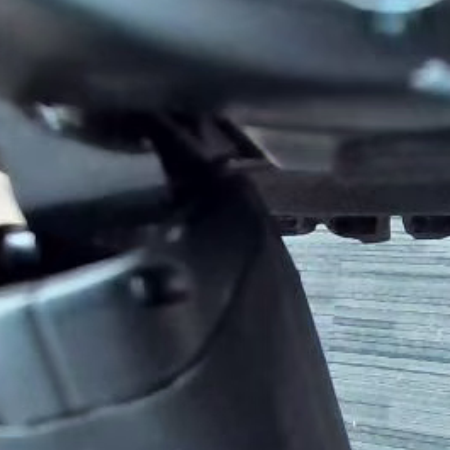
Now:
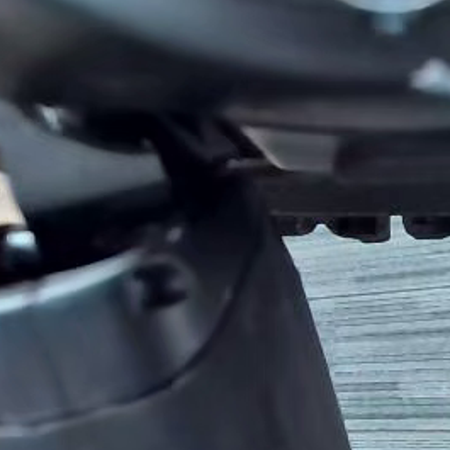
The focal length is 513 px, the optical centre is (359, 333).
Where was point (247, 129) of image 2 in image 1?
on the gripper
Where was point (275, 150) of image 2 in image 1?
on the gripper
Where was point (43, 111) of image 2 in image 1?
on the gripper
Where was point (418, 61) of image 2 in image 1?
on the gripper
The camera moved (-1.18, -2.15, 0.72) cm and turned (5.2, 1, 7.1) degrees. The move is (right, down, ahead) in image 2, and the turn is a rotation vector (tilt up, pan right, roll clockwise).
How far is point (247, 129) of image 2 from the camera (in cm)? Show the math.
Match in image 1: it moves with the camera, so can't triangulate
Depth ~ 5.2 cm
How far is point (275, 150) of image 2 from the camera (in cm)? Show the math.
Match in image 1: it moves with the camera, so can't triangulate
Depth ~ 5.7 cm
